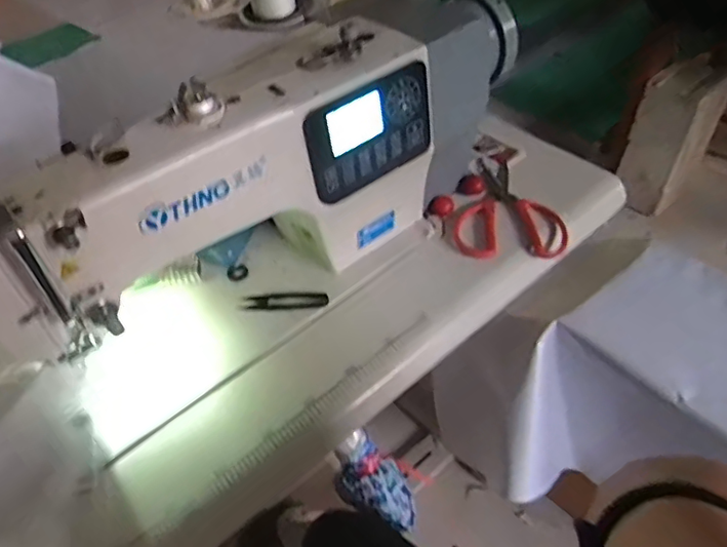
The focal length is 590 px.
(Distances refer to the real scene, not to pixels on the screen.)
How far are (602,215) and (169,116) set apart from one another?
0.563 meters

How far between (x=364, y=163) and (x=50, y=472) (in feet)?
1.343

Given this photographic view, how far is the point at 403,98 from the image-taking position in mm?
588

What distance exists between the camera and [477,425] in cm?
103.3

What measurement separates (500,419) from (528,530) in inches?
12.90

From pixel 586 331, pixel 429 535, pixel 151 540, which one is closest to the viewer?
pixel 151 540

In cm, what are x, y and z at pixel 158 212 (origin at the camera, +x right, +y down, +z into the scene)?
(-16.9, -5.0, 48.0)

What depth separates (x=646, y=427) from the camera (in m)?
0.871

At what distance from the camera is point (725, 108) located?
5.165 ft

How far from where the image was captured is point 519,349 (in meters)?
0.974

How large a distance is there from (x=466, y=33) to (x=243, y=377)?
1.522ft

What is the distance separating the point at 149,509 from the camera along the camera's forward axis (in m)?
0.506

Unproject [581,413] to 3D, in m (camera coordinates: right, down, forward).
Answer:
(0.342, 0.219, 0.948)

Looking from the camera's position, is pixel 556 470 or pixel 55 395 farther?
pixel 556 470

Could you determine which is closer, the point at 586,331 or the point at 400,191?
the point at 400,191

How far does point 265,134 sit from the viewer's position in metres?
0.506

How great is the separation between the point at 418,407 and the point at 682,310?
67.6 cm

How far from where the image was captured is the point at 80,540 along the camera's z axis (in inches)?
18.97

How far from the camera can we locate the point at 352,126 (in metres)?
0.562

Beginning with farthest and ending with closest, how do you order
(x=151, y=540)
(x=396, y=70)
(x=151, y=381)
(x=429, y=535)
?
(x=429, y=535), (x=151, y=381), (x=396, y=70), (x=151, y=540)

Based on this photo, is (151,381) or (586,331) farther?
(586,331)

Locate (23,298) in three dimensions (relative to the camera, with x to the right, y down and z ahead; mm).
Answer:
(-258, 19, 437)

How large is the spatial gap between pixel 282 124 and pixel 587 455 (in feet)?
2.643
